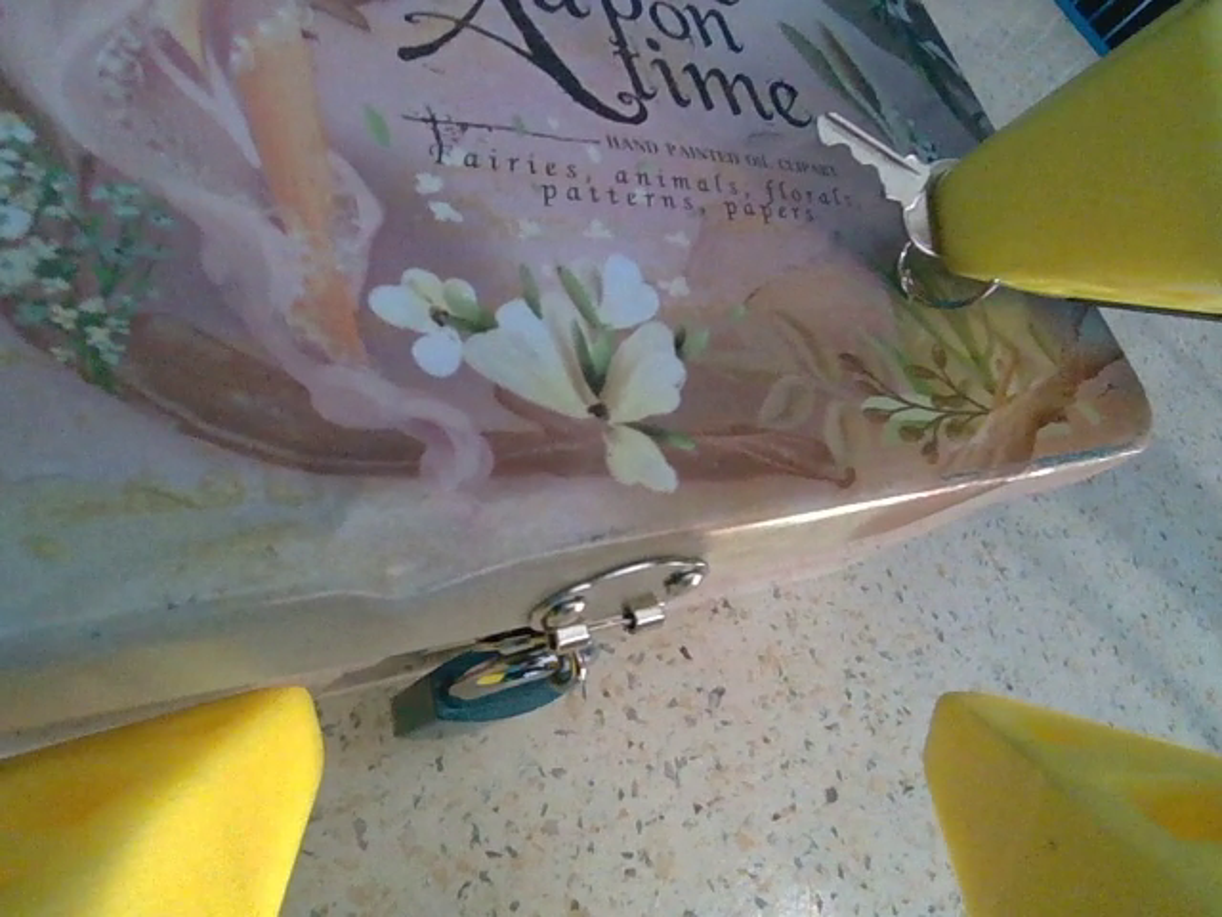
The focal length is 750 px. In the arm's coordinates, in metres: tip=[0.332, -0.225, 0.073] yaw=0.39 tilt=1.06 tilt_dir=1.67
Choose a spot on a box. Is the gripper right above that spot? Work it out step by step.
Box: at (573, 247)
Going straight down, the gripper lands at: (478, 778)
Offset right in the image ≈ -0.020 m (measured parallel to the ground, though from here the point appears right of the landing spot)
Offset up in the image ≈ 0.051 m
Image right, in the arm's axes = (cos(yaw), sin(yaw)) = (cos(0.39), sin(0.39)) = (0.925, 0.380)
Image up, in the arm's axes = (-sin(yaw), cos(yaw)) = (-0.380, 0.925)
Move = offset right × image right + offset up × image up = -0.020 × (0.925, 0.380) + 0.051 × (-0.380, 0.925) = (-0.038, 0.040) m
Target = tip + move = (0.332, -0.225) + (-0.038, 0.040) = (0.294, -0.185) m
Length of the move = √((-0.038)² + 0.040²) = 0.055 m
Lined up (within 0.02 m)? 0.055 ≥ 0.02, so no
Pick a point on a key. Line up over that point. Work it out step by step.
Key: at (869, 151)
Going straight down, the gripper lands at: (478, 778)
Offset right in the image ≈ 0.036 m
Offset up in the image ≈ 0.098 m
Image right, in the arm's axes = (cos(yaw), sin(yaw)) = (cos(0.39), sin(0.39)) = (0.925, 0.380)
Image up, in the arm's axes = (-sin(yaw), cos(yaw)) = (-0.380, 0.925)
Move = offset right × image right + offset up × image up = 0.036 × (0.925, 0.380) + 0.098 × (-0.380, 0.925) = (-0.004, 0.104) m
Target = tip + move = (0.332, -0.225) + (-0.004, 0.104) = (0.328, -0.121) m
Length of the move = √((-0.004)² + 0.104²) = 0.104 m
Lined up before moving (within 0.02 m)? 0.104 ≥ 0.02, so no
